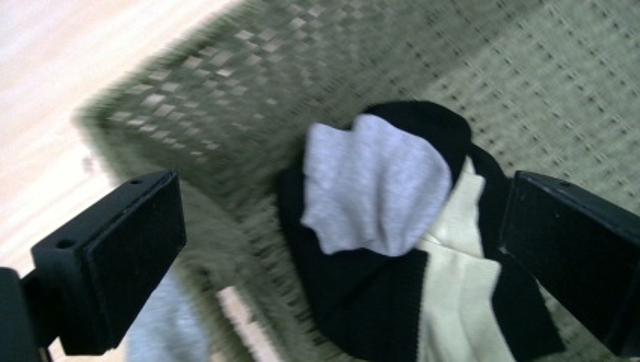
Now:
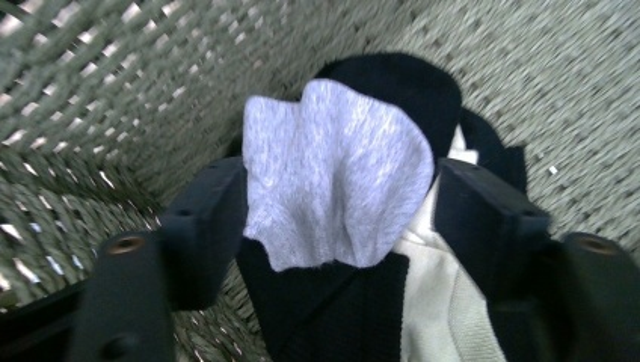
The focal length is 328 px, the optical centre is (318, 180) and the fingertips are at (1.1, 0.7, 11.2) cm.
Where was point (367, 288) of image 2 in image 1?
[396, 272]
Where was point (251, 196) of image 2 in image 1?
[310, 196]
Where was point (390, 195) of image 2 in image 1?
[417, 203]
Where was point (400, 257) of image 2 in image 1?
[423, 253]
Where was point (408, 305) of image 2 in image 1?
[426, 295]
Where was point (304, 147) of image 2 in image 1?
[356, 159]
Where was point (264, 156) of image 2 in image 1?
[323, 166]
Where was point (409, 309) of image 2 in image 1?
[427, 299]
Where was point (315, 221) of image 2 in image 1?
[363, 212]
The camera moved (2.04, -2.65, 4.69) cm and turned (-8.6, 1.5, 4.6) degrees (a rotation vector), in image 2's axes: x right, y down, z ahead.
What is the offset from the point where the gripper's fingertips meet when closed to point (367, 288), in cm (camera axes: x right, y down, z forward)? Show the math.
In image 1: (396, 272)
Lens distortion: small
Corrected for the turn = (396, 272) rotated by (8.6, -1.5, -4.6) degrees = (390, 214)
Shift in y = 214 − 288 = -74 px
Pixels from centre = 214 − 180 = 34 px
Depth = (focal length × move down − pixels from centre × move ahead) ÷ shift = (328 × (-2.65) − 34 × 4.69) ÷ (-74) = (-869.2 − 159.46) ÷ (-74) = -1028.66 ÷ (-74) = 13.9 cm
Right of the camera = (x − centre x) × depth ÷ focal length = (367 − 318) × 13.9 ÷ 328 = 2.1 cm
Down from the camera = (y − centre y) × depth ÷ focal length = (288 − 180) × 13.9 ÷ 328 = 4.6 cm
Offset = (right, down, depth) − fingertips = (2.1, 4.6, 13.9) − (1.1, 0.7, 11.2) = (1.0, 3.9, 2.7) cm
Would closing now pinch that exact spot? no
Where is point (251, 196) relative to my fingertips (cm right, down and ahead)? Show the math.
In image 1: (310, 196)
Lens distortion: small
Corrected for the turn = (310, 196) rotated by (8.6, -1.5, -4.6) degrees = (301, 148)
Shift in x = 301 − 251 = 50 px
Pixels from centre = 301 − 318 = -17 px
Depth = (focal length × move right − pixels from centre × move ahead) ÷ shift = (328 × 2.04 − (-17) × 4.69) ÷ 50 = (669.12 − (-79.73)) ÷ 50 = 748.85 ÷ 50 = 15.0 cm
Right of the camera = (x − centre x) × depth ÷ focal length = (251 − 318) × 15.0 ÷ 328 = -3.1 cm
Down from the camera = (y − centre y) × depth ÷ focal length = (196 − 180) × 15.0 ÷ 328 = 0.7 cm
Offset = (right, down, depth) − fingertips = (-3.1, 0.7, 15.0) − (1.1, 0.7, 11.2) = (-4.2, 0.0, 3.8) cm
Would closing now pinch that exact spot? no
